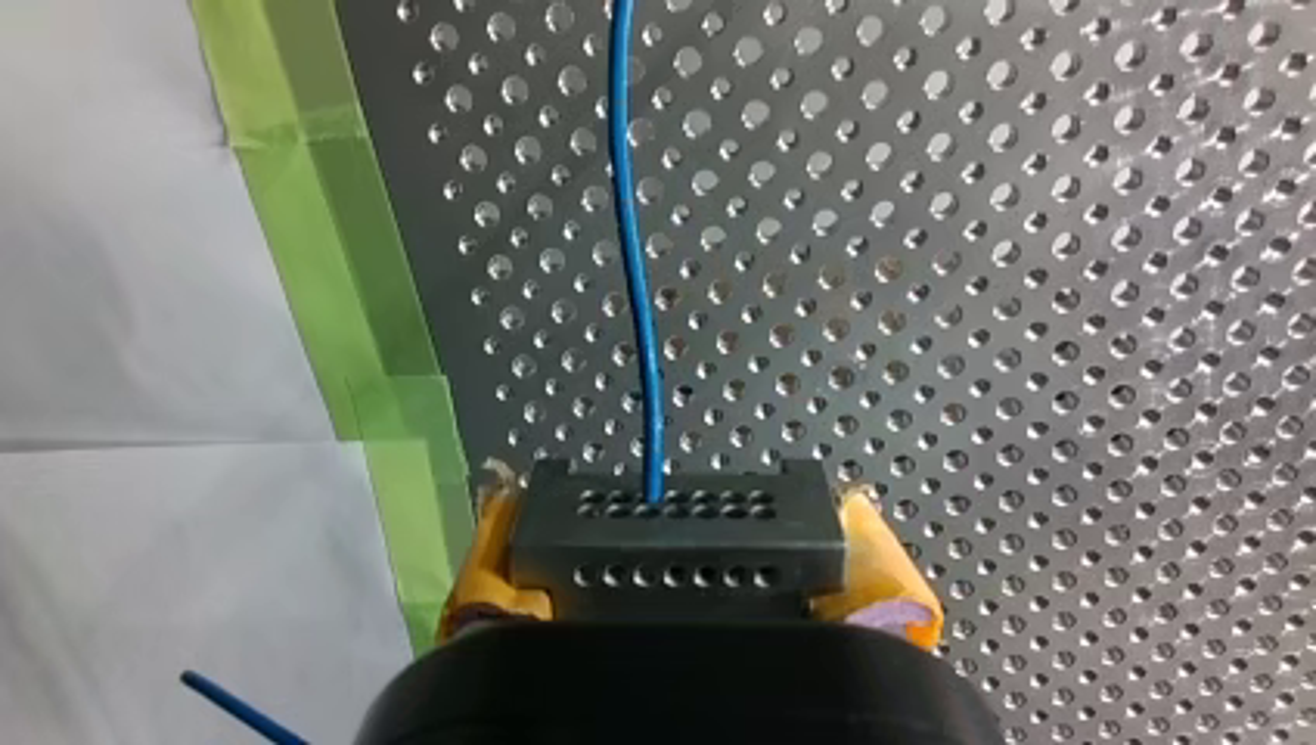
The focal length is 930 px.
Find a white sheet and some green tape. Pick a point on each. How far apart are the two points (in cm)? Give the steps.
White sheet: at (193, 557), depth ≈ 42.1 cm
Green tape: at (271, 38), depth ≈ 31.9 cm
Gap across the image ≈ 20.8 cm
Depth gap = 42.1 - 31.9 = 10.2 cm
Straight-line distance = √(gap across the image² + depth gap²) = √(20.8² + 10.2²) = 23.2 cm
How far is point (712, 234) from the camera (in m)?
0.337
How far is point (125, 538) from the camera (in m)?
0.421
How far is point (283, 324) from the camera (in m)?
0.362
